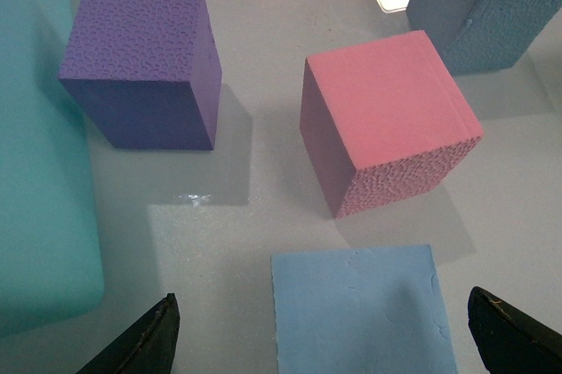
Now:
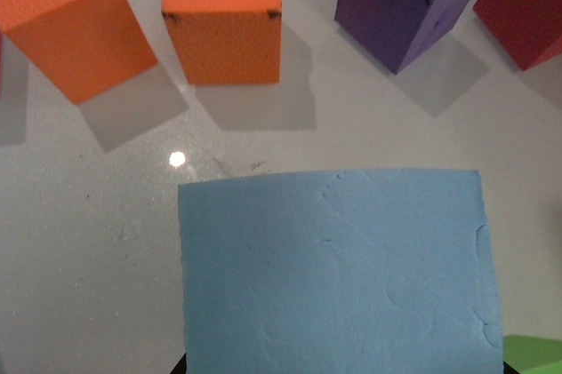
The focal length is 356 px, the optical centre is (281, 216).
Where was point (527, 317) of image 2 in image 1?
out of view
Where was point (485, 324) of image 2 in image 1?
moved
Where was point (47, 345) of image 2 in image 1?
[285, 88]
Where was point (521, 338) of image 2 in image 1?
out of view
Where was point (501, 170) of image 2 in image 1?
out of view
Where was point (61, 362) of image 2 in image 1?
[301, 97]
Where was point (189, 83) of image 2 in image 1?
out of view
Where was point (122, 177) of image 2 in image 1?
out of view
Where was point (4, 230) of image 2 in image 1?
[224, 26]
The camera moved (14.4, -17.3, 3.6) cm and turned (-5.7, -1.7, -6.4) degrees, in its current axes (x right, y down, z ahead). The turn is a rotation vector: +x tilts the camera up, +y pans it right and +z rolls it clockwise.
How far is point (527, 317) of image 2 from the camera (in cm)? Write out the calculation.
In image 1: out of view, so can't triangulate
Depth by eye: about 19.7 cm
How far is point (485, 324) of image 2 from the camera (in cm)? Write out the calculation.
In image 1: it moved, so can't triangulate
Depth by eye: about 6.4 cm
